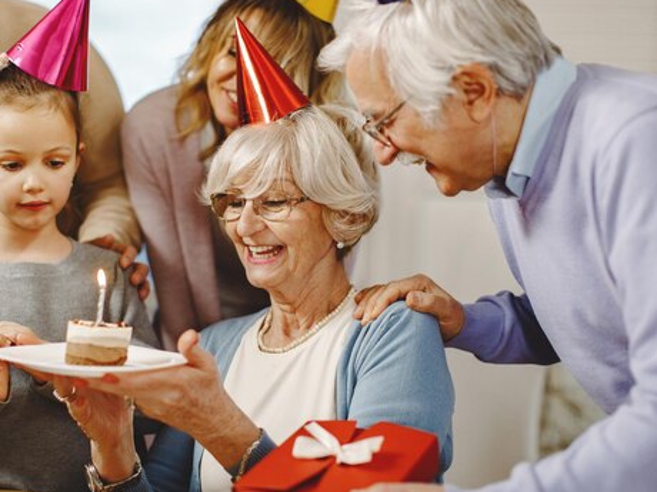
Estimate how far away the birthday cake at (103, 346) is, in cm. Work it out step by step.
Endpoints: (65, 342), (131, 342)
True size ≈ 9.4 cm
Size in pixels = 131 - 65 = 66 px
Focal length ≈ 940 px
Depth = focal length · true size / size in pixels = 940 · 9.4 / 66 = 133.9 cm
